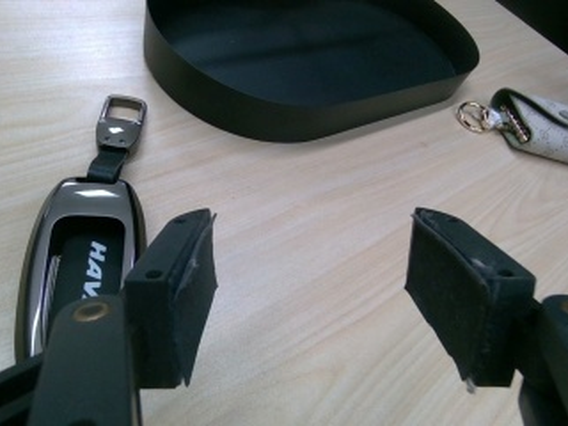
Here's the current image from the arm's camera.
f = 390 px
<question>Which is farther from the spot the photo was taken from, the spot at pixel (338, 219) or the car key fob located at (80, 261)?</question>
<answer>The spot at pixel (338, 219).</answer>
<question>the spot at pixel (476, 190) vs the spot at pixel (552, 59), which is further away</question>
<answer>The spot at pixel (552, 59).</answer>
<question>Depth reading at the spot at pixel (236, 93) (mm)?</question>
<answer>201 mm.</answer>
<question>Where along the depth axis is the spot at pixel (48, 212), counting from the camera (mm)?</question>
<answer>144 mm.</answer>
